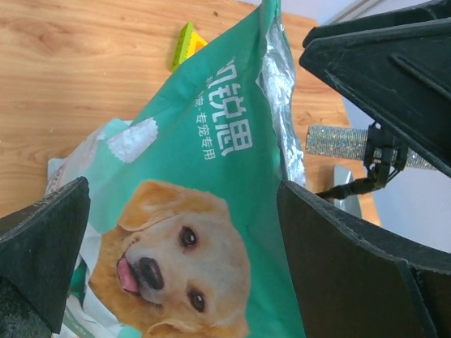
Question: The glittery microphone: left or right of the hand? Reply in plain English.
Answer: Pretty sure it's right.

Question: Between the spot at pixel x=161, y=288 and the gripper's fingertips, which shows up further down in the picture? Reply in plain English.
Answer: The spot at pixel x=161, y=288 is further down in the picture.

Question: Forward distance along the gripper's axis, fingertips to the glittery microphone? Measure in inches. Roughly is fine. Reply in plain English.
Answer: Approx. 8 inches.

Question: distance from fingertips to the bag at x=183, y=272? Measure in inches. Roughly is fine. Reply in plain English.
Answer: Around 3 inches to the bag.

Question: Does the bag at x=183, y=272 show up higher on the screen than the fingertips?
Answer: No.

